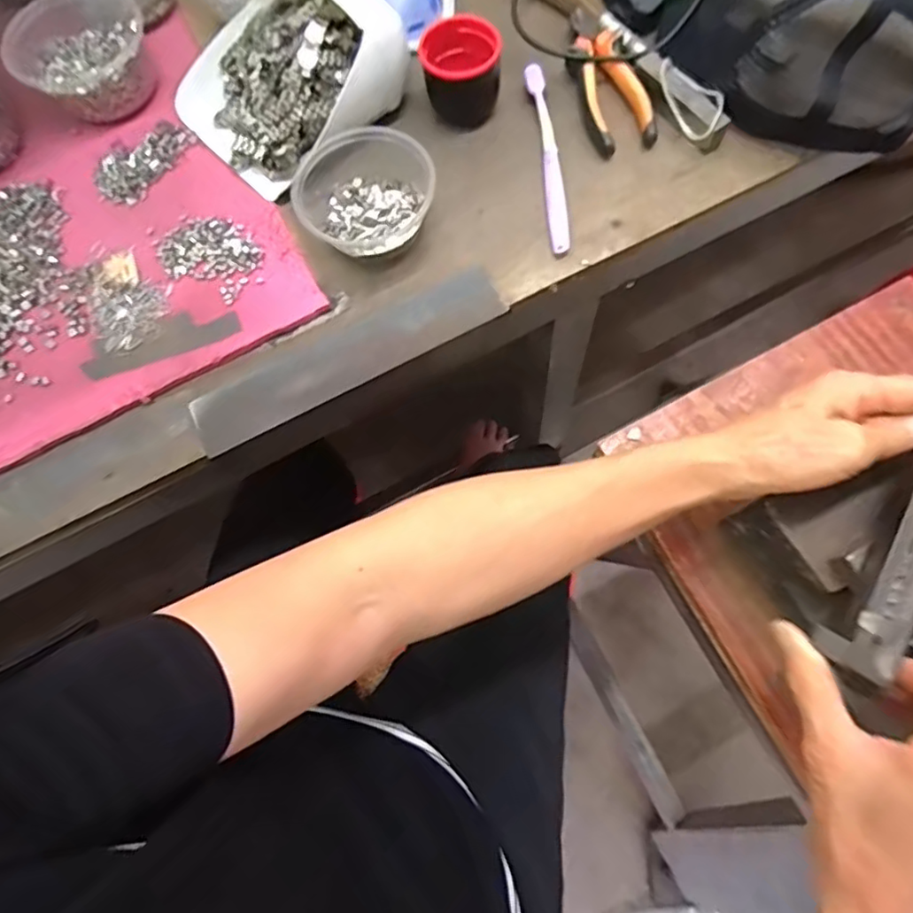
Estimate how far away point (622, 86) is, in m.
0.51
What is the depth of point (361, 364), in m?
0.45
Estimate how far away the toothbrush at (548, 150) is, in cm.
49.9
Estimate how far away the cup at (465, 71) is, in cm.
50.3
